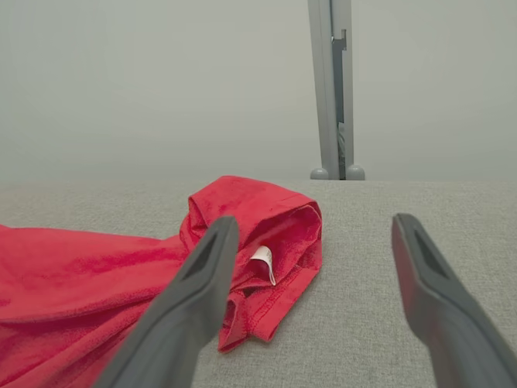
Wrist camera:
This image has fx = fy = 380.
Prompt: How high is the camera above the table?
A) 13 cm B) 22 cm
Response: B) 22 cm

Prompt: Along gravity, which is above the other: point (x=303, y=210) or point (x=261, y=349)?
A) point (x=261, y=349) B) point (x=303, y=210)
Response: B) point (x=303, y=210)

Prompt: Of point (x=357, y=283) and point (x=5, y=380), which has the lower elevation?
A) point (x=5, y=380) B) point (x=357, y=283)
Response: B) point (x=357, y=283)

